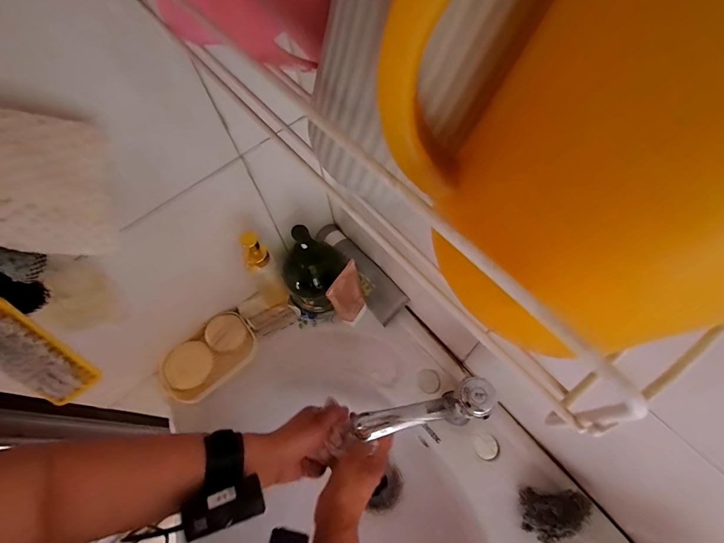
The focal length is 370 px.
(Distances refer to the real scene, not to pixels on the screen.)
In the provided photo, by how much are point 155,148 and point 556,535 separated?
570 mm

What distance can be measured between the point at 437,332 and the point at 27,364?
40.9 centimetres

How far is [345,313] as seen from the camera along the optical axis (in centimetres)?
50.4

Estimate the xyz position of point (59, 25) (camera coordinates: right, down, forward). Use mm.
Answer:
(-225, -182, 274)

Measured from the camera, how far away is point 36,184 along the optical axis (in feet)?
0.714

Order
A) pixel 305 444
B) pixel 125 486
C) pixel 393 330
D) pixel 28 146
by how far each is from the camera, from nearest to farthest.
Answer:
pixel 28 146 < pixel 125 486 < pixel 305 444 < pixel 393 330

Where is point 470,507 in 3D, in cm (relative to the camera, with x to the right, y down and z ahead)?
(13.4, 29.2, 45.7)

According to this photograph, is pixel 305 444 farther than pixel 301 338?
No

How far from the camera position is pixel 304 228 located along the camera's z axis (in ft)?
1.384

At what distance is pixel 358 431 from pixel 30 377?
0.908 feet

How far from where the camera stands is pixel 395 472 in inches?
21.88

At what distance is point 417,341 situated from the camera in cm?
52.5

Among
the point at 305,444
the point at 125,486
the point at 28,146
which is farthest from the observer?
the point at 305,444

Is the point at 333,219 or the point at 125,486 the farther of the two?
the point at 333,219

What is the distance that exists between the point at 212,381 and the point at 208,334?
0.219 ft

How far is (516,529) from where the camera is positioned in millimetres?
431

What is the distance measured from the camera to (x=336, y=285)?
447 mm

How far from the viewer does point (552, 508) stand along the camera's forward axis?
1.326ft

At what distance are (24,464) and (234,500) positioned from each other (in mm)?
167

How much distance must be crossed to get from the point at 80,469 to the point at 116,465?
26 millimetres

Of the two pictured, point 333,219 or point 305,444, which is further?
point 333,219

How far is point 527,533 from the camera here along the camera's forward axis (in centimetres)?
42.8

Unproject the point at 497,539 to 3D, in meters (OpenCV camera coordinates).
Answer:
(0.159, 0.316, 0.434)
